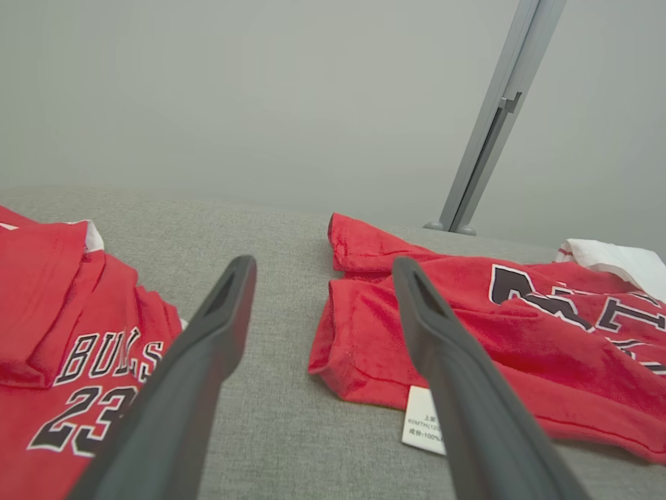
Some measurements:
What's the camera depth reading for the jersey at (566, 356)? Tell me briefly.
Roughly 221 mm.
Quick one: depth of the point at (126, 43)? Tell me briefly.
I'd say 562 mm.
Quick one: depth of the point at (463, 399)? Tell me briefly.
It's roughly 66 mm from the lens.
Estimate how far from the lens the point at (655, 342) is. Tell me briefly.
Approximately 274 mm.
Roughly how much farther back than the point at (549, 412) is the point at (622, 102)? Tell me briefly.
Depth difference is 404 mm.
